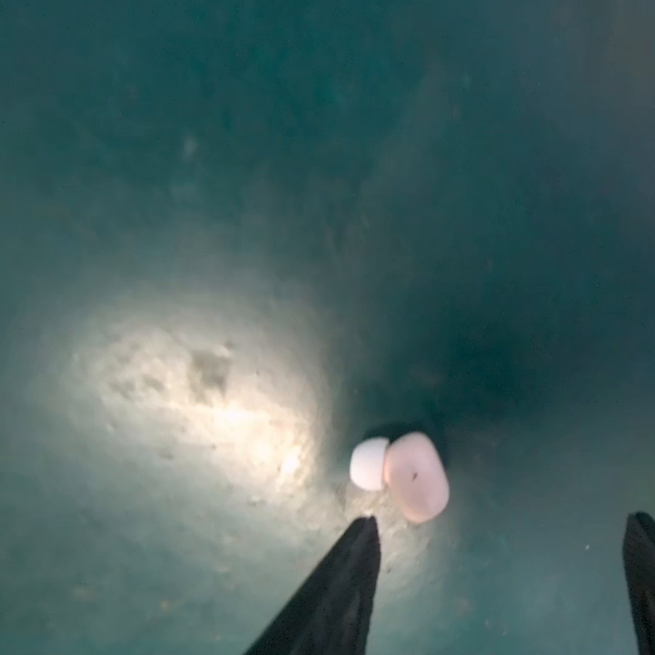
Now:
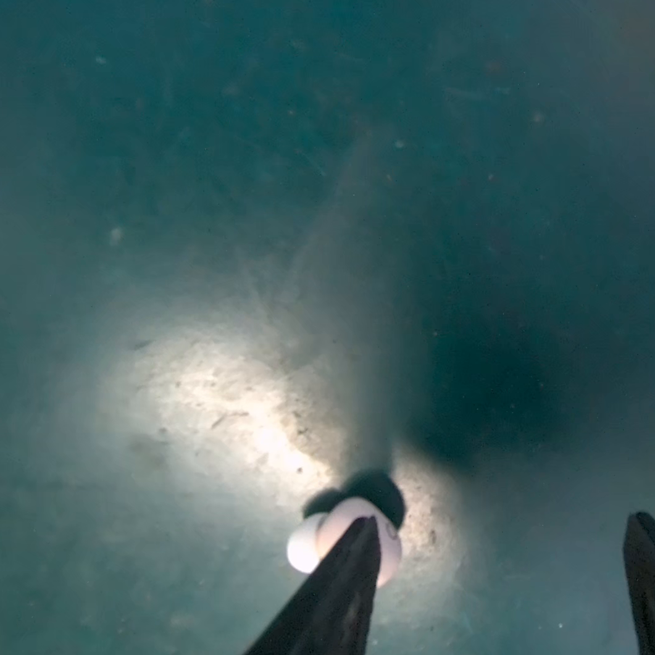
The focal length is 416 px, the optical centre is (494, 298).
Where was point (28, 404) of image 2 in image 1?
[90, 314]
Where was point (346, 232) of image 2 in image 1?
[413, 162]
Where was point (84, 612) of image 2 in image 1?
[136, 529]
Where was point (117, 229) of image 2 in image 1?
[191, 142]
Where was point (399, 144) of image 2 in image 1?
[466, 82]
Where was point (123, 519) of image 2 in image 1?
[180, 436]
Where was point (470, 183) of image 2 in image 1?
[528, 124]
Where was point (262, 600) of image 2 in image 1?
[313, 521]
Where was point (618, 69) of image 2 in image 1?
out of view
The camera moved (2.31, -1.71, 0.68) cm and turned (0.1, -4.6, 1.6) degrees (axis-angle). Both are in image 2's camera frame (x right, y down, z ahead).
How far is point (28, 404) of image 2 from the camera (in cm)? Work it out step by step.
Match in image 1: (90, 314)
Lens distortion: small
Without the rotation = (90, 314) rotated by (-0.1, 4.6, -1.6) degrees = (151, 324)
Disparity in x = 151 - 28 = 123 px
Pixels from centre = 151 - 494 = -343 px
Depth = (focal length × move right - pixels from centre × move ahead) / disparity = (416 × 2.31 - (-343) × 0.68) / 123 = (960.96 - (-233.24)) / 123 = 1194.2 / 123 = 9.7 cm
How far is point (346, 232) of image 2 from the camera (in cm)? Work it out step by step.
Match in image 1: (413, 162)
Lens distortion: small, but non-square pixels can throw off triangulation
Depth by eye ≈ 10.3 cm
